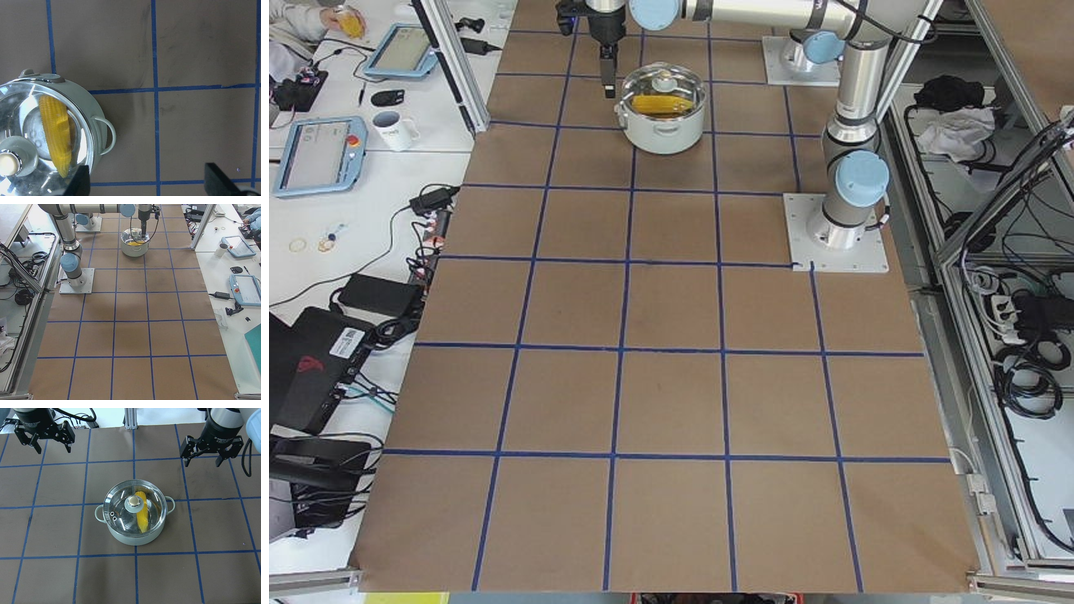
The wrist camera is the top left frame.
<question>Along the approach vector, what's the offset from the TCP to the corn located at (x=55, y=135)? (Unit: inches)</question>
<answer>8.4</answer>
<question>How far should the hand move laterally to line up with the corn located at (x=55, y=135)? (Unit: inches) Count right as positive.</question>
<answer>-6.5</answer>
